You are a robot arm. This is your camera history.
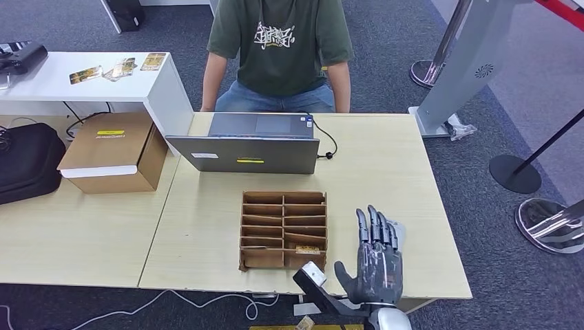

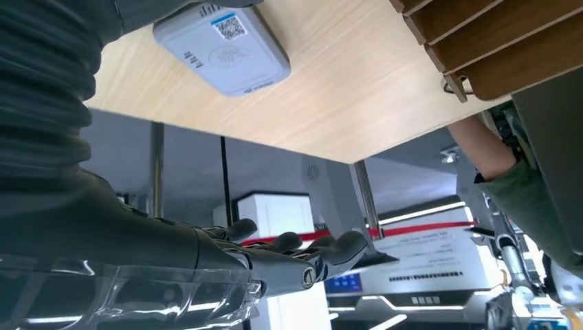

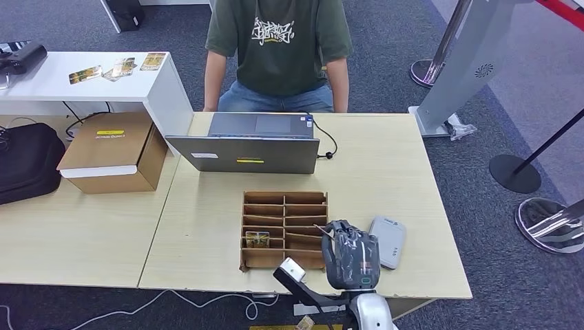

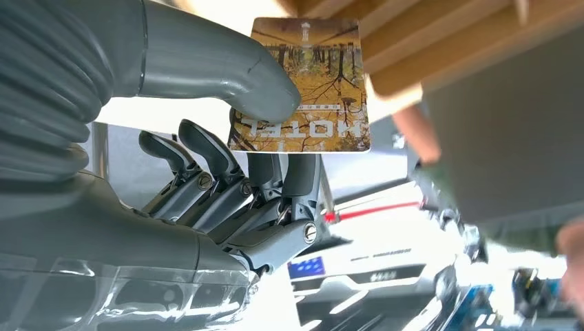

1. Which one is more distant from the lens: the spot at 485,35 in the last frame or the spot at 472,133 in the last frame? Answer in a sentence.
I'd go with the spot at 472,133 in the last frame.
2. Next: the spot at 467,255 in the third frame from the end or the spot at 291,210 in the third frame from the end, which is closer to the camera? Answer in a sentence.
The nearer one is the spot at 291,210 in the third frame from the end.
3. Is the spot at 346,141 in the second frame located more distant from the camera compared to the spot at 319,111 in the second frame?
yep
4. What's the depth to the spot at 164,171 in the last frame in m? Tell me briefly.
2.95 m.
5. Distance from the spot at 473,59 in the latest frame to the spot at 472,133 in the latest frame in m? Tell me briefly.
Around 0.08 m, point to point.
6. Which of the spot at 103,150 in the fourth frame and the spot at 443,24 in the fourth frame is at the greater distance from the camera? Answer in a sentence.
The farther one is the spot at 103,150 in the fourth frame.
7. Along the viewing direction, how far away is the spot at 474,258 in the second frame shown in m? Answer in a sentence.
The spot at 474,258 in the second frame shown sits about 6.19 m away.
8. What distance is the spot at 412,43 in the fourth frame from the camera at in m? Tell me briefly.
Somewhere near 0.18 m.
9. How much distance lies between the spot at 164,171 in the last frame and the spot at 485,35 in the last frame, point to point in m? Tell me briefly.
Estimated: 3.11 m.
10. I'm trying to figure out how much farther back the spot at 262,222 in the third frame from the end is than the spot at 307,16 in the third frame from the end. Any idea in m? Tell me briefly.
Something like 3.40 m.
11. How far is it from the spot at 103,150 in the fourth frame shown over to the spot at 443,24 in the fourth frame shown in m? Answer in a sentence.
The distance is about 1.46 m.
